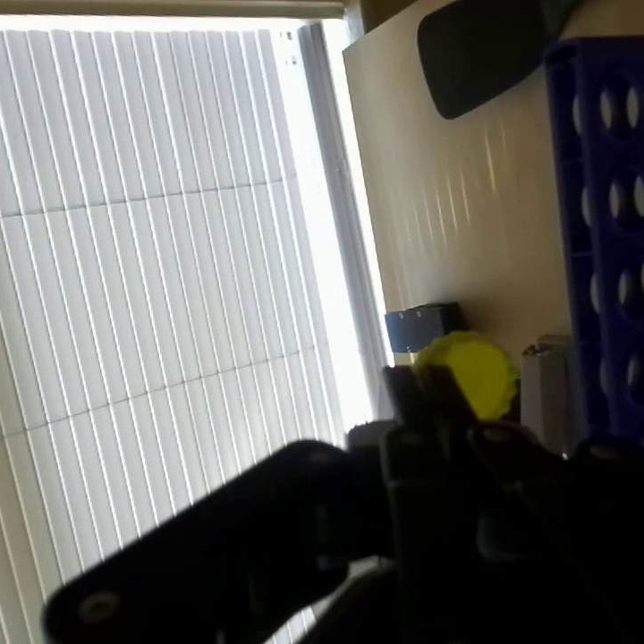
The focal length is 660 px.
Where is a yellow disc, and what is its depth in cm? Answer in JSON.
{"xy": [483, 369], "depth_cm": 16.9}
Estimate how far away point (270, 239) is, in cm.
76.9
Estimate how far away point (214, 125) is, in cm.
73.5
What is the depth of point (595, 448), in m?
0.121
